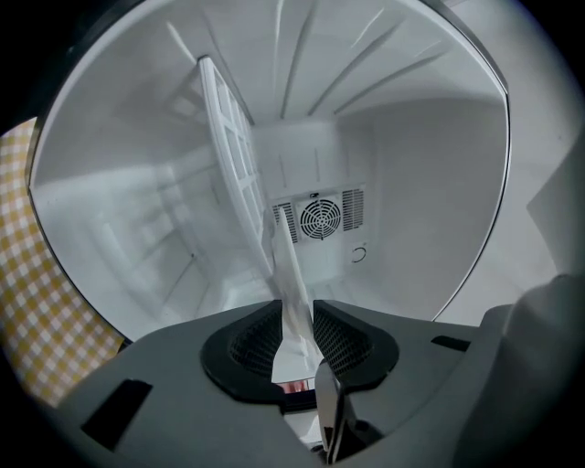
[request] I'm about to grab the fan vent. How wide is it? No need to be exact.
[reply] roughly 8 centimetres
